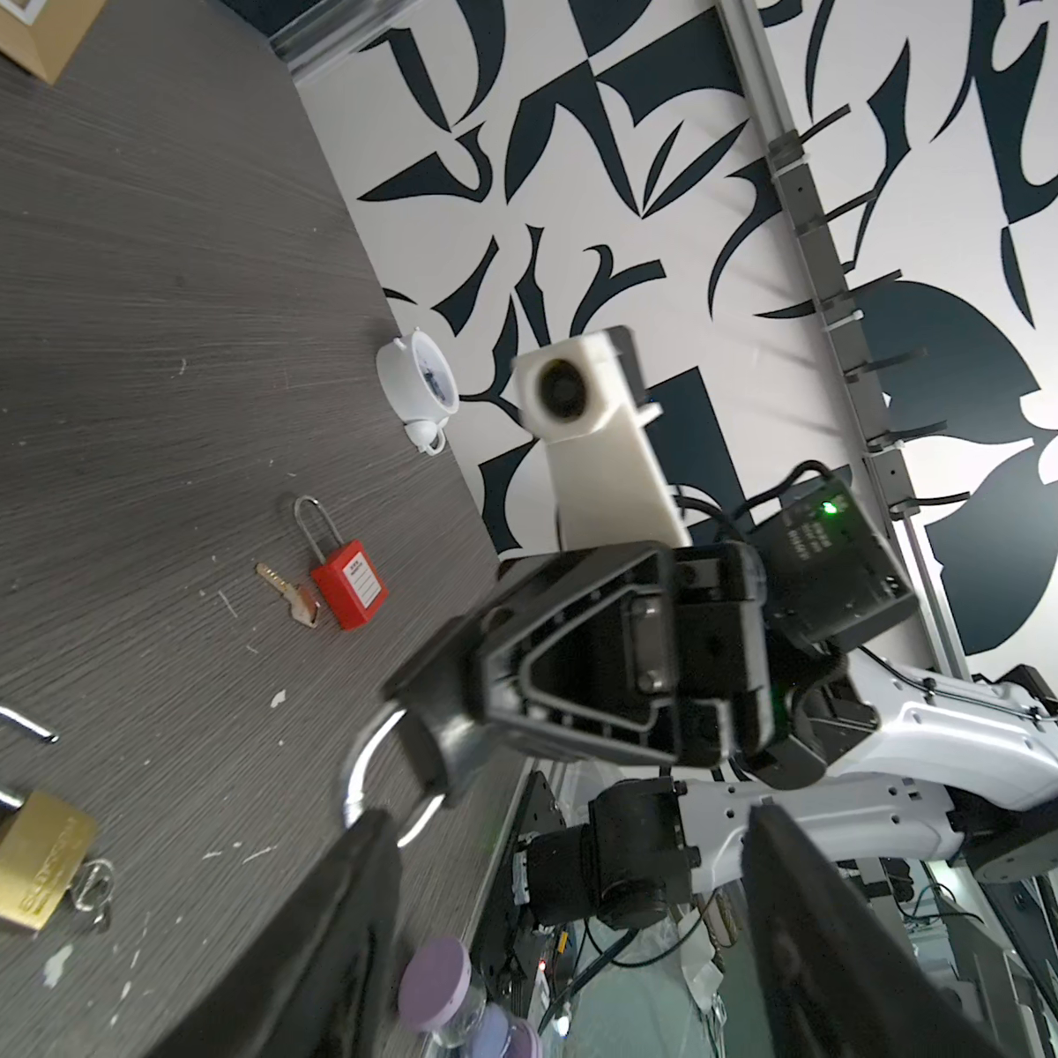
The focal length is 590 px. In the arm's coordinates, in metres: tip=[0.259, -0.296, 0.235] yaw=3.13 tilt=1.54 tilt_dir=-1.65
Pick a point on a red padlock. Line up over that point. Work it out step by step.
Red padlock: pixel (348, 587)
Going straight down, the gripper lands: left of the picture
Gap right in the picture ≈ 0.073 m
Gap up in the picture ≈ 0.257 m
Picture right, in the arm's axes = (cos(yaw), sin(yaw)) = (cos(3.13), sin(3.13)) = (-1.000, 0.012)
Picture up, in the arm's axes = (-sin(yaw), cos(yaw)) = (-0.012, -1.000)
Move = gap right × picture right + gap up × picture up = 0.073 × (-1.000, 0.012) + 0.257 × (-0.012, -1.000) = (-0.076, -0.256) m
Target = tip + move = (0.259, -0.296) + (-0.076, -0.256) = (0.183, -0.552) m
Length of the move = √((-0.076)² + (-0.256)²) = 0.267 m
Lined up to begin with (within 0.02 m)? 0.267 ≥ 0.02, so no
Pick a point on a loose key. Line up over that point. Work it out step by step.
Loose key: pixel (291, 596)
Going straight down, the gripper lands: left of the picture
Gap right in the picture ≈ 0.051 m
Gap up in the picture ≈ 0.236 m
Picture right, in the arm's axes = (cos(yaw), sin(yaw)) = (cos(3.13), sin(3.13)) = (-1.000, 0.012)
Picture up, in the arm's axes = (-sin(yaw), cos(yaw)) = (-0.012, -1.000)
Move = gap right × picture right + gap up × picture up = 0.051 × (-1.000, 0.012) + 0.236 × (-0.012, -1.000) = (-0.054, -0.235) m
Target = tip + move = (0.259, -0.296) + (-0.054, -0.235) = (0.205, -0.531) m
Length of the move = √((-0.054)² + (-0.235)²) = 0.241 m
Lined up to begin with (within 0.02 m)? 0.241 ≥ 0.02, so no
